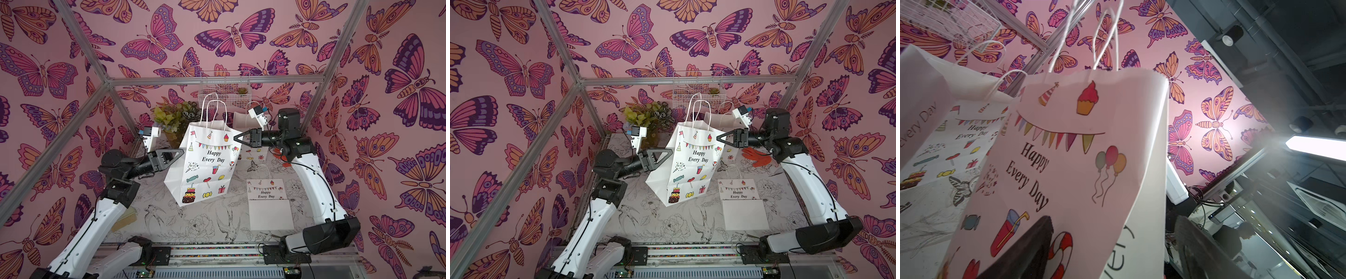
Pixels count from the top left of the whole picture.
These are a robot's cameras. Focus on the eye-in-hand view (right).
Report the depth value at pixel (992, 21). Report lengths in cm.
50.6 cm.
Report the depth value at pixel (984, 109). Report lengths in cm.
36.5 cm.
Report the depth value at pixel (1006, 46). Report lengths in cm.
60.9 cm.
Report the depth value at pixel (1226, 158). Report lengths in cm.
73.2 cm.
Report the depth value at pixel (1075, 13). Report lengths in cm.
70.7 cm.
